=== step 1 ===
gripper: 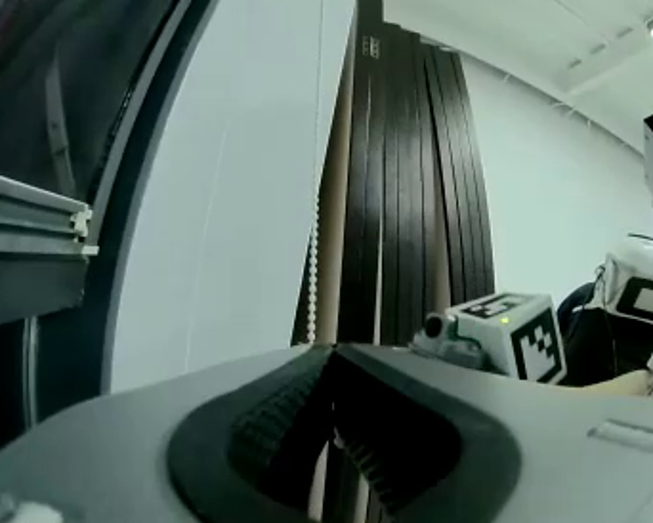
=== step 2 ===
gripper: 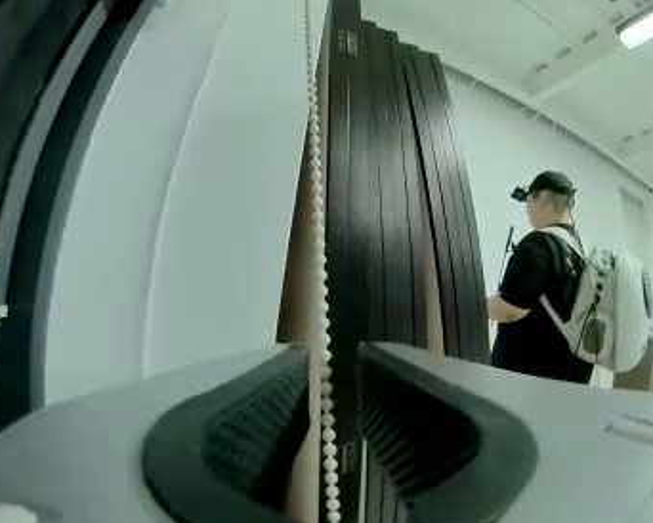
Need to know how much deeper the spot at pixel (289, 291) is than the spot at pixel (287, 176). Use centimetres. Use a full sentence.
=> The depth offset of the spot at pixel (289, 291) relative to the spot at pixel (287, 176) is 5.2 centimeters.
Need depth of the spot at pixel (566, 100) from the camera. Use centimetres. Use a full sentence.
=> The camera sees the spot at pixel (566, 100) at a depth of 186.2 centimeters.
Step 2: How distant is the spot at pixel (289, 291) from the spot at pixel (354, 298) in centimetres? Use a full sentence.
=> The spot at pixel (289, 291) lies at a distance from the spot at pixel (354, 298) of about 8.9 centimeters.
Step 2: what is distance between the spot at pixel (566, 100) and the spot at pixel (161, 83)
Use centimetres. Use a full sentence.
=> The segment joining the spot at pixel (566, 100) and the spot at pixel (161, 83) has a length of 308.0 centimeters.
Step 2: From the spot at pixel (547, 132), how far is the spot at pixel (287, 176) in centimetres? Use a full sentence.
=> The actual distance between the spot at pixel (547, 132) and the spot at pixel (287, 176) is close to 287.1 centimeters.
